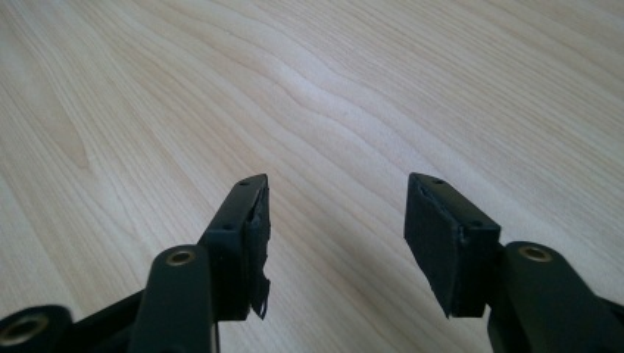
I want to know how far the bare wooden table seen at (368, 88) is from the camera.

That's 6.7 in.

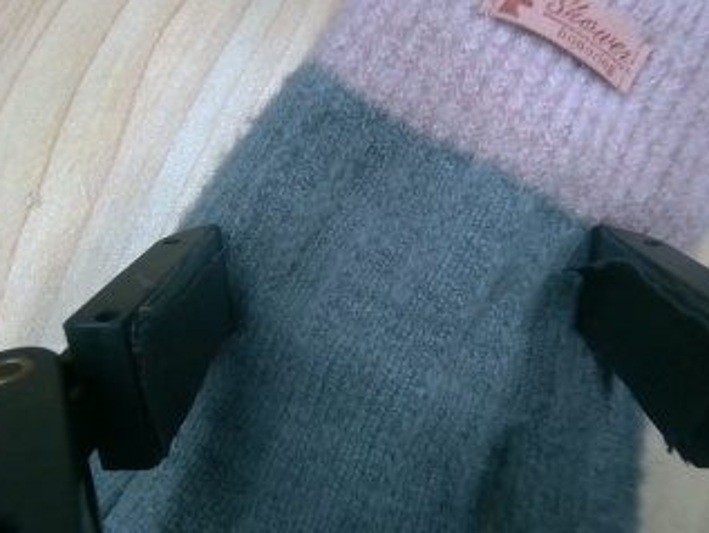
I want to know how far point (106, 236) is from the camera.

That's 4.6 in.

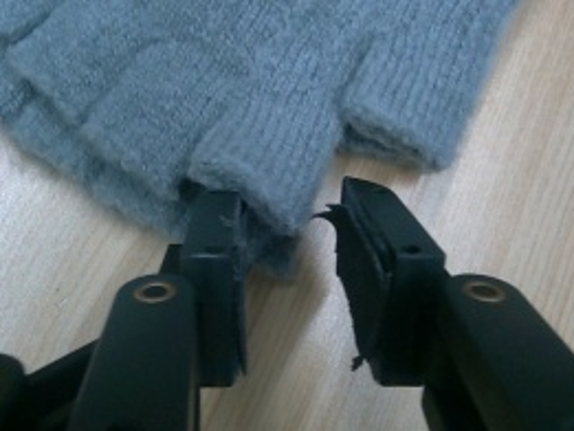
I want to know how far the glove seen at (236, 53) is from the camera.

That's 4.6 in.

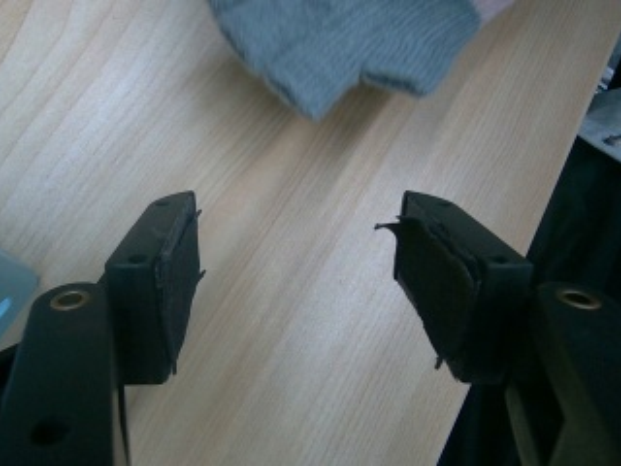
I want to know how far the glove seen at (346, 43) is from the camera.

That's 6.7 in.

